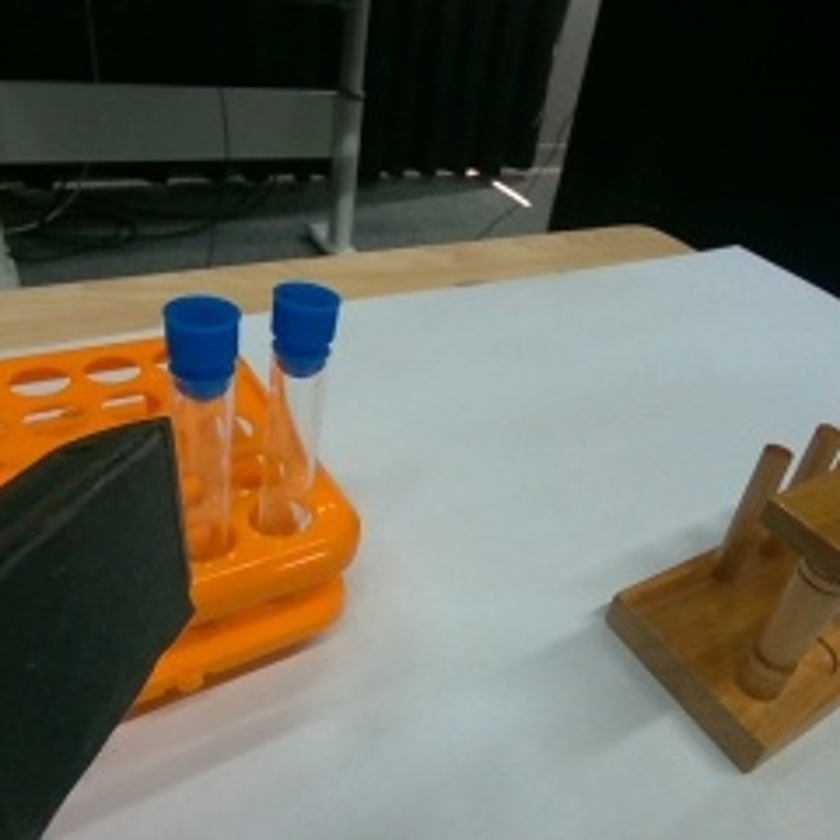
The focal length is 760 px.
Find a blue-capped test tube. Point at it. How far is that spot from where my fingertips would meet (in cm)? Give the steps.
Where the fingertips would meet: pixel (553, 465), depth: about 11.2 cm
Blue-capped test tube: pixel (306, 302), depth: about 18.1 cm
Forward = object depth - fingertip depth = 18.1 - 11.2 = 6.9 cm
Right of the fingertips: about -5.2 cm
Down from the fingertips: about -3.5 cm
Distance = sqrt(forward^2 + right^2 + down^2) = sqrt(6.9^2 + (-5.2)^2 + (-3.5)^2) = 9.3 cm
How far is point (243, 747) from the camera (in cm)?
20.9
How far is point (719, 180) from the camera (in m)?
1.32
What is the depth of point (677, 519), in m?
0.33
